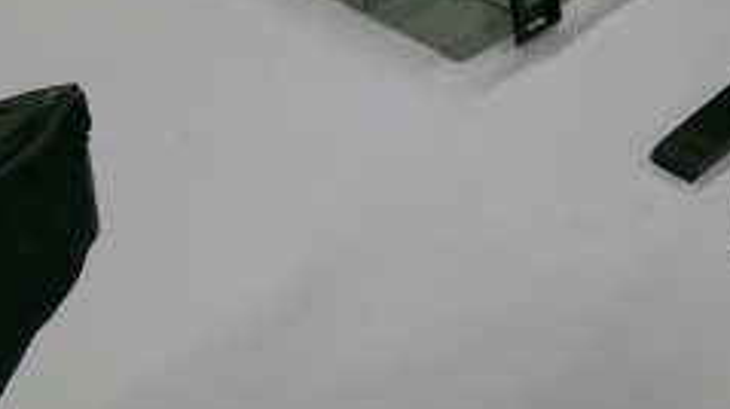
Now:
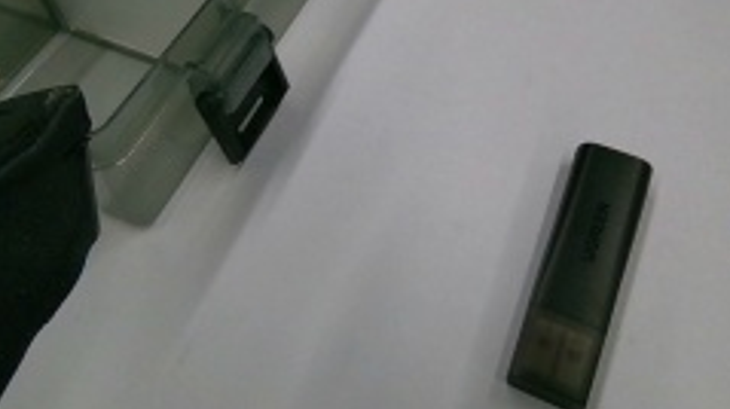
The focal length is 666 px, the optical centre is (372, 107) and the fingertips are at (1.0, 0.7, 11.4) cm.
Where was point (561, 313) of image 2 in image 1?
[697, 126]
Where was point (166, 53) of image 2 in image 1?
out of view
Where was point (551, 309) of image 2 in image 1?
[690, 128]
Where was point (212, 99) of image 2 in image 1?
out of view
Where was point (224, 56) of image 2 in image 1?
out of view
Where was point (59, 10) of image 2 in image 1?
out of view
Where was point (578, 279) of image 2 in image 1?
[715, 115]
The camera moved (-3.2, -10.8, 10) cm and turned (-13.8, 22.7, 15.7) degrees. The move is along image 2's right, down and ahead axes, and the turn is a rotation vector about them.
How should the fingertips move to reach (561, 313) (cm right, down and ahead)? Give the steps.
In image 1: (697, 126)
Lens distortion: small
Without the rotation = (697, 126) rotated by (13.8, -22.7, -15.7) degrees = (390, -79)
Shift in y = -79 - 313 = -392 px
Pixels from centre = -79 - 107 = -186 px
Depth = (focal length × move down - pixels from centre × move ahead) / shift = (666 × (-10.8) - (-186) × 10) / (-392) = (-7192.8 - (-1860)) / (-392) = -5332.8 / (-392) = 13.6 cm
Right of the camera = (x - centre x) × depth / focal length = (561 - 372) × 13.6 / 666 = 3.9 cm
Down from the camera = (y - centre y) × depth / focal length = (313 - 107) × 13.6 / 666 = 4.2 cm
Offset = (right, down, depth) - fingertips = (3.9, 4.2, 13.6) - (1.0, 0.7, 11.4) = (2.9, 3.5, 2.2) cm
Between the fingers? no
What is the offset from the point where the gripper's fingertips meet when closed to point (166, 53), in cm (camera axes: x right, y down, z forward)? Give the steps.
In image 1: out of view, so can't triangulate
Depth by eye ≈ 14.0 cm
Right of the camera = (x - centre x) × depth / focal length = (166 - 372) × 14.0 / 666 = -4.3 cm
Down from the camera = (y - centre y) × depth / focal length = (53 - 107) × 14.0 / 666 = -1.1 cm
Offset = (right, down, depth) - fingertips = (-4.3, -1.1, 14.0) - (1.0, 0.7, 11.4) = (-5.3, -1.8, 2.6) cm
Between the fingers? no
